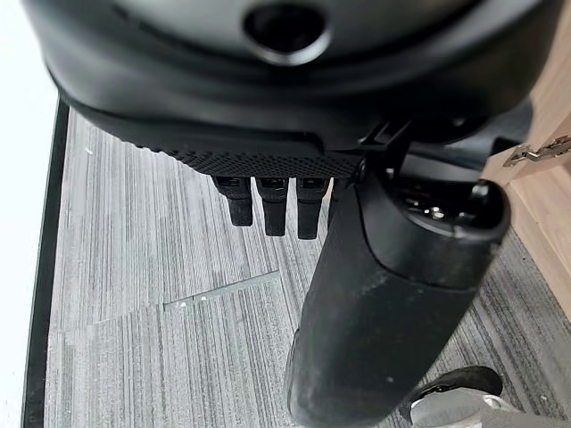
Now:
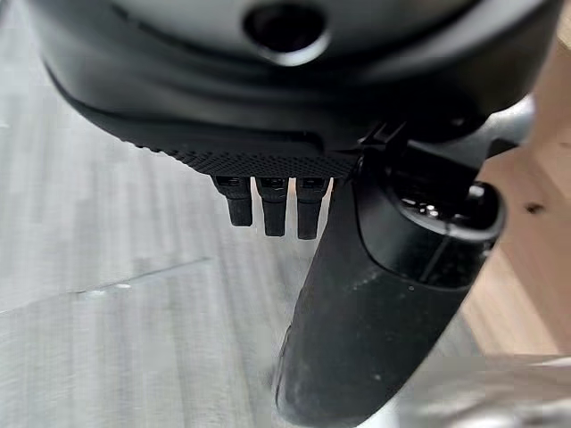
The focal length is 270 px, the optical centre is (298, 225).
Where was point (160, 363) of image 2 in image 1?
[238, 373]
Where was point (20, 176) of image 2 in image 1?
[111, 198]
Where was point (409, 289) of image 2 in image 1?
on the gripper
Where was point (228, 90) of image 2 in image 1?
on the gripper
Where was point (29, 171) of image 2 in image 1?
[118, 193]
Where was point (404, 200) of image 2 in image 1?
on the gripper
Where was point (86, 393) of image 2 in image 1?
[177, 397]
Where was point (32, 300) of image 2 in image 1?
[129, 310]
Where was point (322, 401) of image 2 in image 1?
on the gripper
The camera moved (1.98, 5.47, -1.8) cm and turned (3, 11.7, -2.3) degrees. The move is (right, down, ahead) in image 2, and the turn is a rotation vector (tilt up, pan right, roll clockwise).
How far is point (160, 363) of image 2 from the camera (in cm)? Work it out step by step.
Same point in image 1: (238, 373)
Lens distortion: small
Corrected for the turn = (238, 373) rotated by (-3, -11.7, 2.3) degrees = (166, 400)
Parallax in y = 400 − 363 = 37 px
Pixels from centre = 400 − 225 = 175 px
Depth = (focal length × move down − pixels from centre × move ahead) / parallax = (270 × 5.47 − 175 × (-1.8)) / 37 = (1476.9 − (-315)) / 37 = 1791.9 / 37 = 48.4 cm
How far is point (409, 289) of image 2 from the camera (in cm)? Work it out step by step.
Same point in image 1: it moves with the camera, so can't triangulate
Estimated depth ≈ 6.3 cm
